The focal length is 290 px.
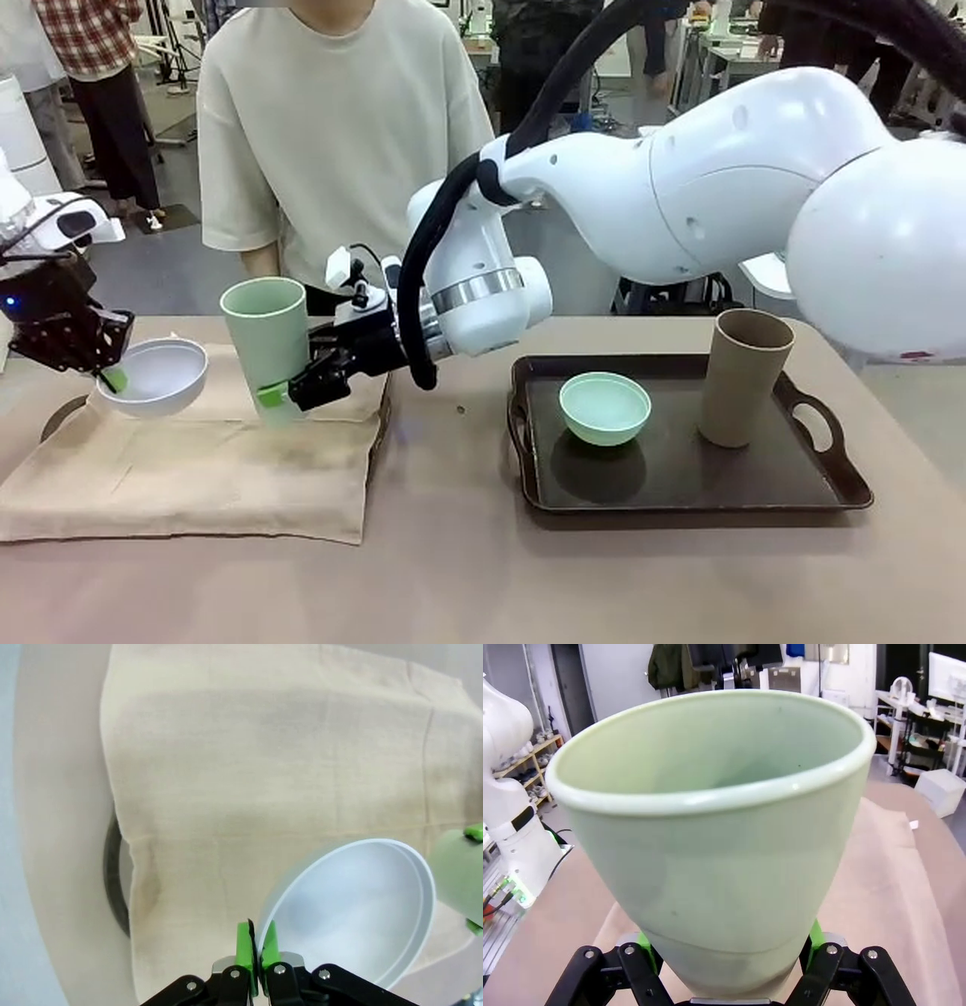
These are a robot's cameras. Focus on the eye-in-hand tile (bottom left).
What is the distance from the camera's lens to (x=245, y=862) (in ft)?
0.818

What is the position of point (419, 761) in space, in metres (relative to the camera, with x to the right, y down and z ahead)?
(0.202, -0.073, 0.282)

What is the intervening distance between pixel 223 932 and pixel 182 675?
232 millimetres

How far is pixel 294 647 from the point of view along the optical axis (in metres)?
0.245

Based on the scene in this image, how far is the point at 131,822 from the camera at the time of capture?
228mm

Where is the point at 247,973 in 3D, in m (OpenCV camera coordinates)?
(0.002, 0.056, 0.100)

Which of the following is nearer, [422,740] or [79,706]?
[79,706]

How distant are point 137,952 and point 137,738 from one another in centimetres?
18.8

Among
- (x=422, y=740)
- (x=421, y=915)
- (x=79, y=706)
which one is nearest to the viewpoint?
(x=421, y=915)

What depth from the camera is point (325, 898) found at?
16.1 centimetres

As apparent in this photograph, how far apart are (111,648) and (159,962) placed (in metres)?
0.292

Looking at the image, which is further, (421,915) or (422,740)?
(422,740)

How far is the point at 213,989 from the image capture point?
0.094 metres

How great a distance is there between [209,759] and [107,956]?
0.669 feet

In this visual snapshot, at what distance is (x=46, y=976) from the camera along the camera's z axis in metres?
0.227

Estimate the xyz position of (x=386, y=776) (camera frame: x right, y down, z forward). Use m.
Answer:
(0.150, -0.051, 0.273)

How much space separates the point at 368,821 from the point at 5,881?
0.363m

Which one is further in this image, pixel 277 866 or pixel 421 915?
pixel 277 866

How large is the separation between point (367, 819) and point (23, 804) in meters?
0.326

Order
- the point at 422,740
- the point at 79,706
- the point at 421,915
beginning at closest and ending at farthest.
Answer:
the point at 421,915, the point at 79,706, the point at 422,740

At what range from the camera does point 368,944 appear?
16.5 centimetres

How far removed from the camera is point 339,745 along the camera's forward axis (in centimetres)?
25.7

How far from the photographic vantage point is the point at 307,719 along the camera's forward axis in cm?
24.8
